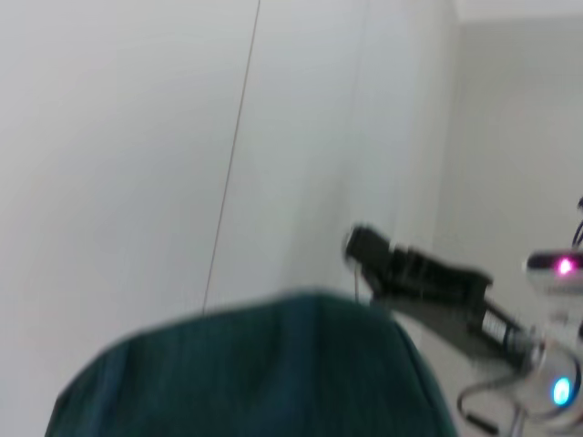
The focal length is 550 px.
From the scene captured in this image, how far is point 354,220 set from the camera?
3.819 feet

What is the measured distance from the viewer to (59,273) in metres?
0.516

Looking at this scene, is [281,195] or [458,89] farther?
[458,89]

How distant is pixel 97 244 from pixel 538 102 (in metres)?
1.627

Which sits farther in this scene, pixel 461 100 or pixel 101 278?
pixel 461 100

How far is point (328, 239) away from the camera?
3.429ft

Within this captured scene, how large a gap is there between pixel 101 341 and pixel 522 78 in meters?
1.681

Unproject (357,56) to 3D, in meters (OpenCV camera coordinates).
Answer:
(0.144, -0.329, 1.114)

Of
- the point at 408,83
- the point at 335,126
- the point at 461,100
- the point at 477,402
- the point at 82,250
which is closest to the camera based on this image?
the point at 82,250

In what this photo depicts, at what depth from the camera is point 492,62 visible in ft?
6.153

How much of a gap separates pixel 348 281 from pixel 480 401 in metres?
0.780

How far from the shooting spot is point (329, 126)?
101.6 cm

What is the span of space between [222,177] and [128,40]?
0.218 m

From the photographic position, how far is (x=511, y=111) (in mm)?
1810

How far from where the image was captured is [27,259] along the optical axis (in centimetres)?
48.6

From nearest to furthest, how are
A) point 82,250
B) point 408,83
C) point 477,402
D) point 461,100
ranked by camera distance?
point 82,250 → point 408,83 → point 477,402 → point 461,100

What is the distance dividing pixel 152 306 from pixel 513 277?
4.451 feet

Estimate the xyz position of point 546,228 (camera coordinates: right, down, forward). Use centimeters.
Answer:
(78.4, 2.3, 168.5)

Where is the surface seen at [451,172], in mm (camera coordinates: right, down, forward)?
(550, -162, 1848)

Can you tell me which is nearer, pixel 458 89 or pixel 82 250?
pixel 82 250

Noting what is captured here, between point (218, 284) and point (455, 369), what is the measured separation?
1.197 meters

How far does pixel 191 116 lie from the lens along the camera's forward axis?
0.668m

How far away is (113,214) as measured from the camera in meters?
0.568
